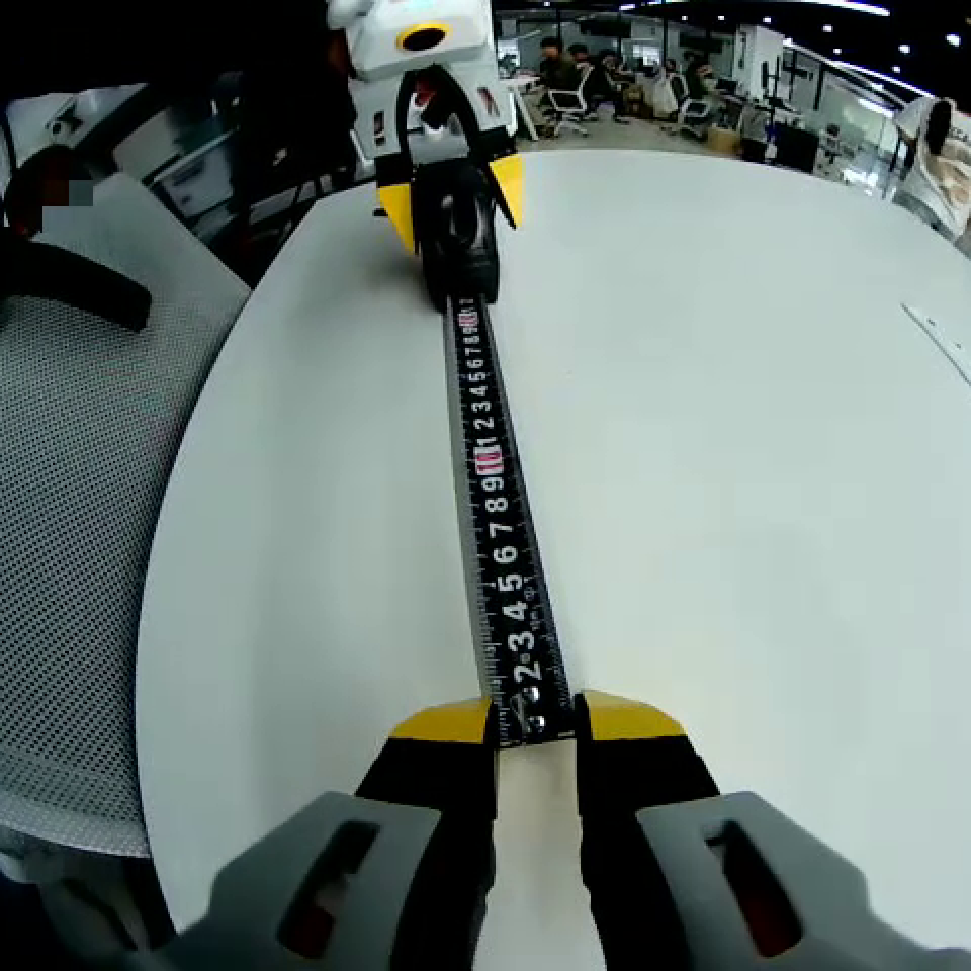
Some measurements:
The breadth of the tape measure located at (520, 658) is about 2.4 cm.
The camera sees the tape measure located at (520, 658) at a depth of 12.3 cm.
